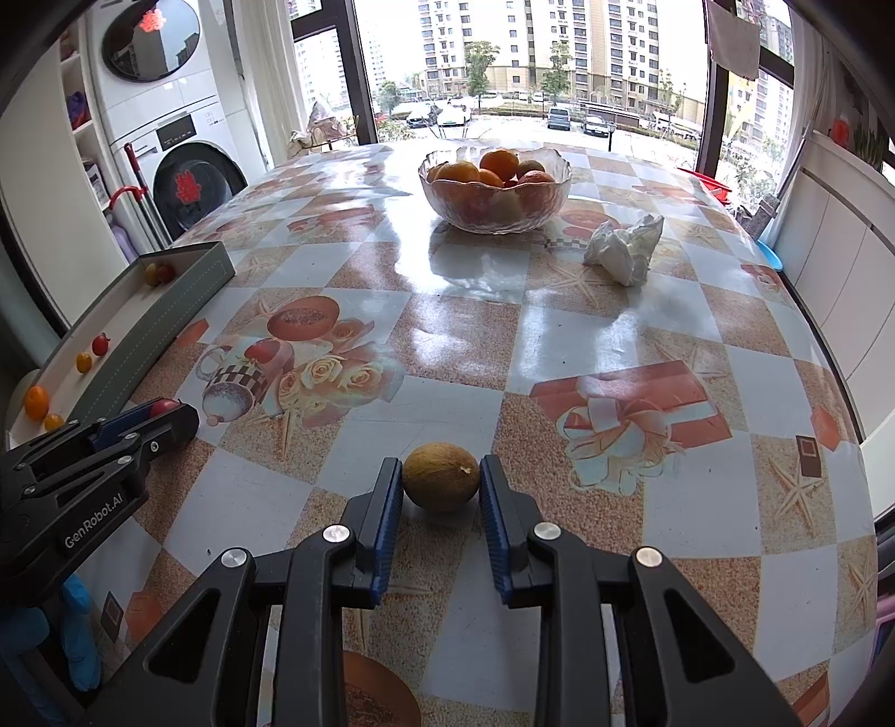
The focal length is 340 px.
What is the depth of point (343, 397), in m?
0.159
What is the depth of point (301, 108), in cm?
116.6
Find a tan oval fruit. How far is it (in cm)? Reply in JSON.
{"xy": [439, 470], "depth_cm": 10.6}
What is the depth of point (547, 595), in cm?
6.3
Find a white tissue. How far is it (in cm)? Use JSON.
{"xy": [622, 251], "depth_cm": 16.9}
